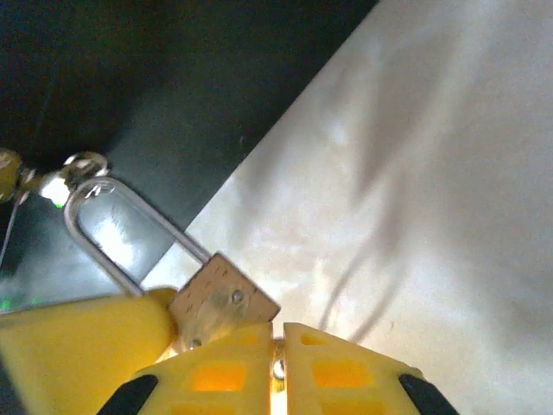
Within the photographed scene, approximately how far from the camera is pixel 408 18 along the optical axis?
0.295ft

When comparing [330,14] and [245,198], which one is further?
[245,198]

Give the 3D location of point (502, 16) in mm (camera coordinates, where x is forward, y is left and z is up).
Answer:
(74, -50, 42)

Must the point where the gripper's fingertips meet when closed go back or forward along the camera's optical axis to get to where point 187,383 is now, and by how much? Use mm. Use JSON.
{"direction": "back", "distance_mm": 31}

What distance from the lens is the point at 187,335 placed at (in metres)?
0.10

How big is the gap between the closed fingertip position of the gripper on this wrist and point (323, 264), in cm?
2.6

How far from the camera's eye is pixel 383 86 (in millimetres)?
94

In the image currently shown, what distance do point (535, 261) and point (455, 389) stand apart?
0.113 ft

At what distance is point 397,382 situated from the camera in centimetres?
6.1

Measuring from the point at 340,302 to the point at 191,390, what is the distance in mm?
54

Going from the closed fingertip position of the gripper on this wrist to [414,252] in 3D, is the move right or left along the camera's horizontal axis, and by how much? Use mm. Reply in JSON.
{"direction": "right", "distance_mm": 34}

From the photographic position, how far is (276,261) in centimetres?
12.2

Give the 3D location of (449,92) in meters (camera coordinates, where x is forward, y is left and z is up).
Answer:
(0.082, -0.042, 0.028)

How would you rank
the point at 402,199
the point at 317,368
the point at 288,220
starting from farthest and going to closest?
the point at 288,220
the point at 402,199
the point at 317,368

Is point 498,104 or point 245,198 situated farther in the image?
point 245,198

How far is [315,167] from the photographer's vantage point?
0.363 feet

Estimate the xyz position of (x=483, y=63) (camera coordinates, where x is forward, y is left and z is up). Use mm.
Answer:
(77, -47, 33)

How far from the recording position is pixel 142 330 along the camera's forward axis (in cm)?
9.1

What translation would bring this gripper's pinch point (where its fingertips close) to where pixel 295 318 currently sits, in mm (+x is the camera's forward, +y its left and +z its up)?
(20, -5, -2)

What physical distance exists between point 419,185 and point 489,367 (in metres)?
0.04

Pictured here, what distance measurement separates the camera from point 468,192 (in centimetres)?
7.8

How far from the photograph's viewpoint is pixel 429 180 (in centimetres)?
8.4

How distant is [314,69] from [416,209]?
59mm

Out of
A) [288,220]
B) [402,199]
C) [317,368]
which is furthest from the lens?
[288,220]

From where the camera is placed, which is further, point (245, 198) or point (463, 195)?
point (245, 198)

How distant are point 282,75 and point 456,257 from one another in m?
0.08
